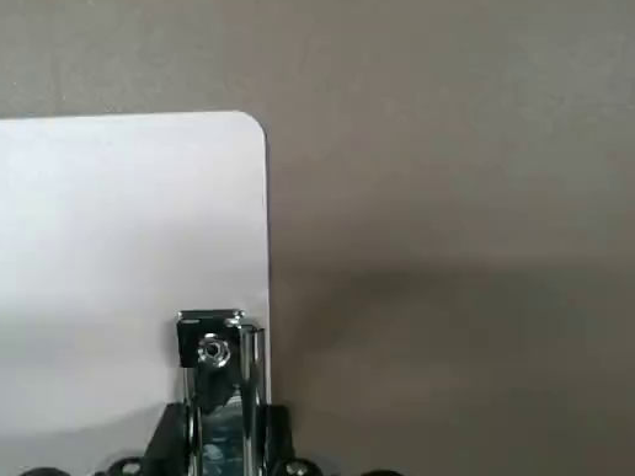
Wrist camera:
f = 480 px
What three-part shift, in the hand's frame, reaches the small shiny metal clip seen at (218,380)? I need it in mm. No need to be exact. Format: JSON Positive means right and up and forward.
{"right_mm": -3, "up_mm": 20, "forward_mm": -8}

